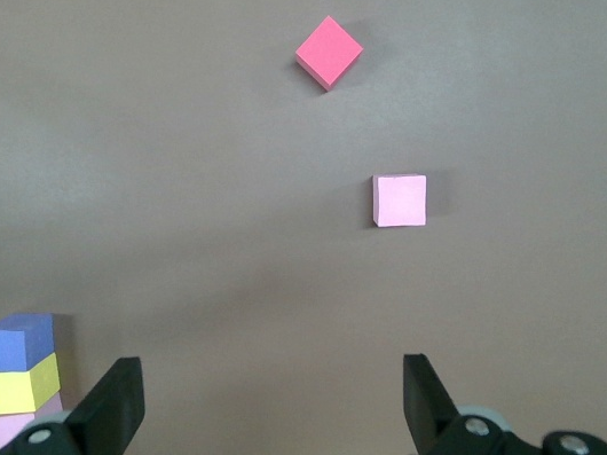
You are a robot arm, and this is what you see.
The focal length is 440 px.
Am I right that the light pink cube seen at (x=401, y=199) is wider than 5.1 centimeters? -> yes
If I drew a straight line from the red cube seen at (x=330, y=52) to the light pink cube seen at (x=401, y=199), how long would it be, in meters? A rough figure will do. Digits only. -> 0.20
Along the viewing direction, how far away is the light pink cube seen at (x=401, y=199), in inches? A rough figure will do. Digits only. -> 22
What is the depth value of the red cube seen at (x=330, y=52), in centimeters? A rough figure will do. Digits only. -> 55
